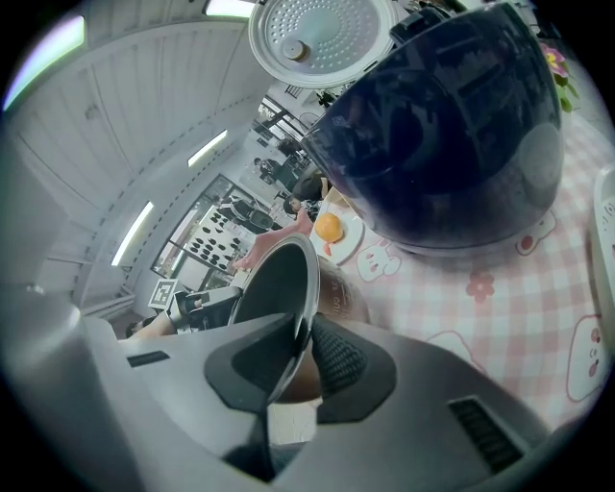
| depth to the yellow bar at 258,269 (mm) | Not visible |
| pot in view | True |
